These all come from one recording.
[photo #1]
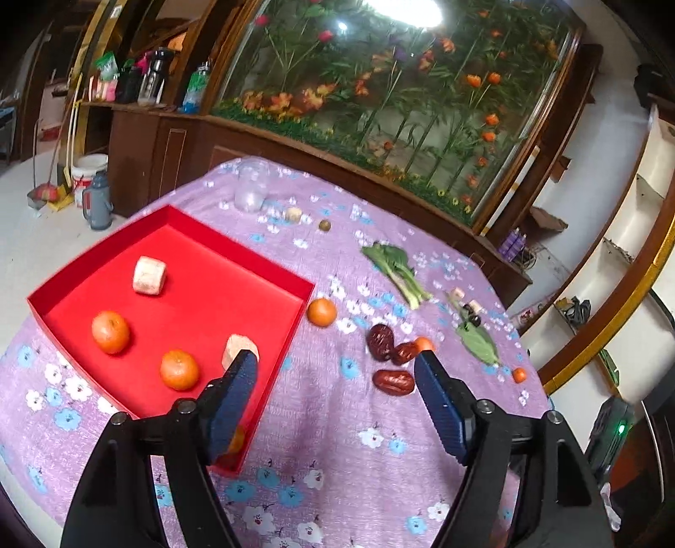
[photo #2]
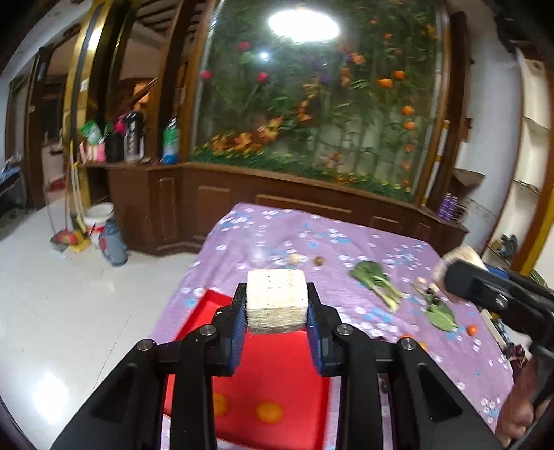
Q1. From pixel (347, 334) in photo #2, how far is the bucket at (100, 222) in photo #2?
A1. approx 182.7 cm

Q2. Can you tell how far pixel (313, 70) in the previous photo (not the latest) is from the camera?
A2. Close to 100.5 cm.

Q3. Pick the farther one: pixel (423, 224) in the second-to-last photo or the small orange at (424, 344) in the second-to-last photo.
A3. The more distant is pixel (423, 224) in the second-to-last photo.

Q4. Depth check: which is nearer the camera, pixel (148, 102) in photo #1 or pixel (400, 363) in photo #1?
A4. Pixel (400, 363) in photo #1, I think.

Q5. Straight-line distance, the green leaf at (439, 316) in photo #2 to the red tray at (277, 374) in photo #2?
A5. Roughly 44.3 cm.

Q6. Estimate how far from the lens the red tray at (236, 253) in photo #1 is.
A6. About 30.8 cm.

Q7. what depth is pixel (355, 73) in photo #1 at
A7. Approximately 100.9 cm.

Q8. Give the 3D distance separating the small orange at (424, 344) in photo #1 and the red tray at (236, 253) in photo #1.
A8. About 27.5 cm.

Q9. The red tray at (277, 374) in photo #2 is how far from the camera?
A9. Approximately 27.2 cm.

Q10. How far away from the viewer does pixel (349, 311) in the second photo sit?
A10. The depth is 41.8 cm.

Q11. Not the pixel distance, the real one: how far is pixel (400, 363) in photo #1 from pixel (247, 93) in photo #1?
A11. I get 149.2 cm.

